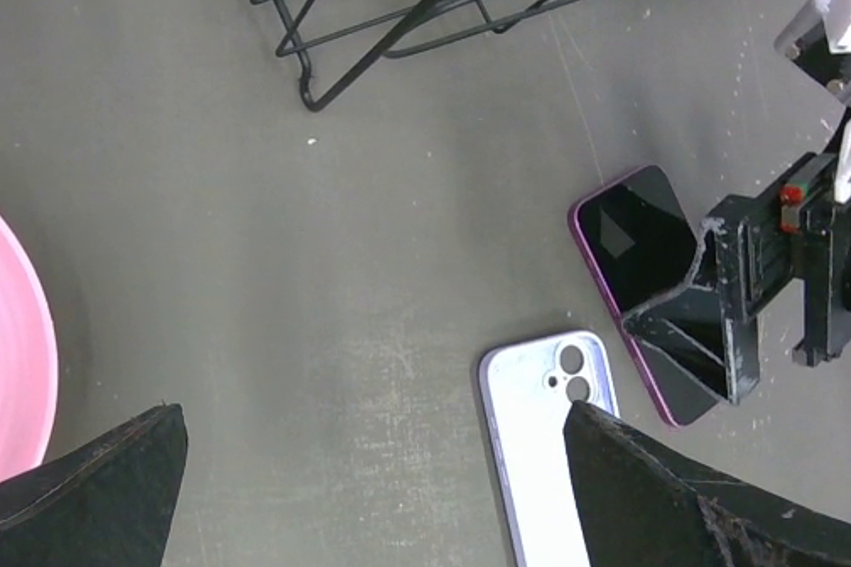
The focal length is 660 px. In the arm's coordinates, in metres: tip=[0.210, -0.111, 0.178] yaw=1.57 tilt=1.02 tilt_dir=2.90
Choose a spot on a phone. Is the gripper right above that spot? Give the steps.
Phone: pixel (531, 382)
Spot straight below the gripper: (248, 415)
Gap right in the image ≈ 0.151 m
Gap up in the image ≈ 0.016 m
Image right, in the arm's axes = (cos(yaw), sin(yaw)) = (cos(1.57), sin(1.57)) = (0.001, 1.000)
Image up, in the arm's axes = (-sin(yaw), cos(yaw)) = (-1.000, 0.001)
Move = gap right * image right + gap up * image up = 0.151 * (0.001, 1.000) + 0.016 * (-1.000, 0.001) = (-0.016, 0.151) m
Goal = tip + move = (0.210, -0.111) + (-0.016, 0.151) = (0.194, 0.040) m
Distance to move = sqrt((-0.016)^2 + 0.151^2) = 0.152 m
Lined up (within 0.02 m)? 0.152 >= 0.02, so no
